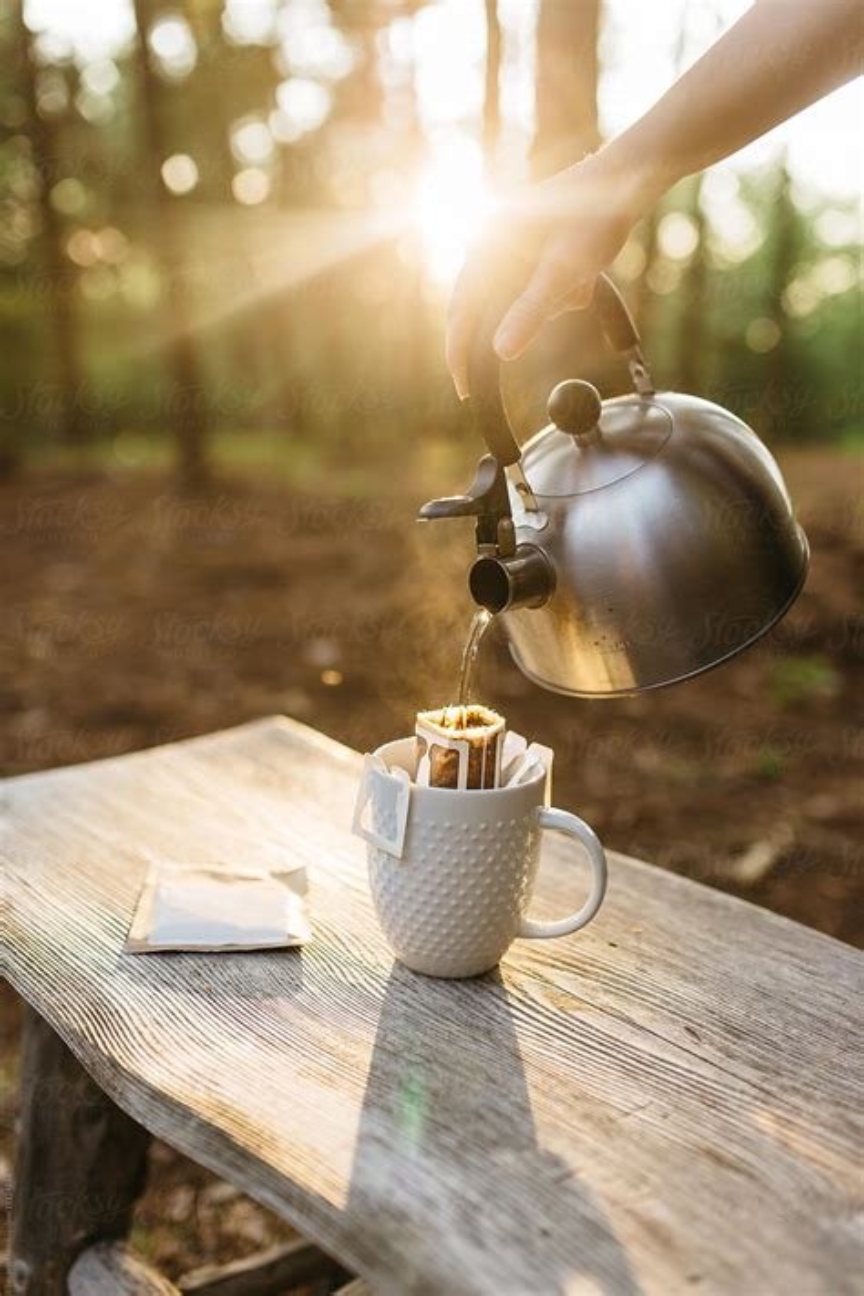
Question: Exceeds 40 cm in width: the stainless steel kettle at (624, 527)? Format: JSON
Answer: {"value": false}

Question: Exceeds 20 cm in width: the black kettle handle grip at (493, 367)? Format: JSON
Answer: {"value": false}

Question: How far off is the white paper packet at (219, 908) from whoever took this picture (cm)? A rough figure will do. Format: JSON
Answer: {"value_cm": 96}

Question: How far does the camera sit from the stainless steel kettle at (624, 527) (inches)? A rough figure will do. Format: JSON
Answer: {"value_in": 35}

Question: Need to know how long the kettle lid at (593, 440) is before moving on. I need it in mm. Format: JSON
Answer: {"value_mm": 81}

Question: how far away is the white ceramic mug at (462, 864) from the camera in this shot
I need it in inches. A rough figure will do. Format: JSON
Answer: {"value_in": 35}

